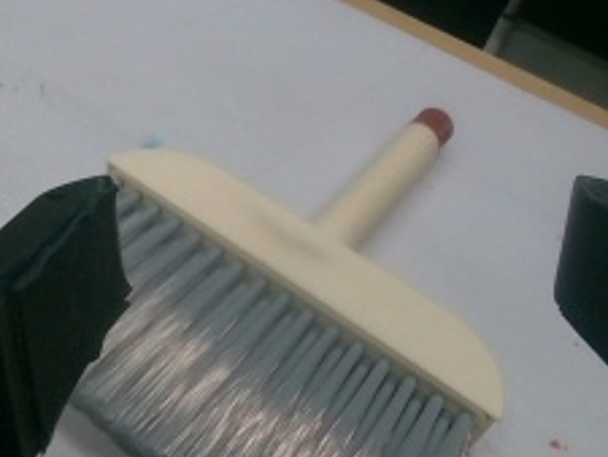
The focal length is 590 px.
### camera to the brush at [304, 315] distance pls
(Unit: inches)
around 8.0 in

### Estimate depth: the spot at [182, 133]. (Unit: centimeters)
around 27.8 cm

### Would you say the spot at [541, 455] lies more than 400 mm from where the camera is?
no

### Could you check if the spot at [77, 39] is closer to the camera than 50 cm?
yes

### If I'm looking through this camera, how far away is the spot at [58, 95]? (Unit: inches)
around 10.7 in

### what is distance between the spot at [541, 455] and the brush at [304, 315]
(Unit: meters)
around 0.092 m

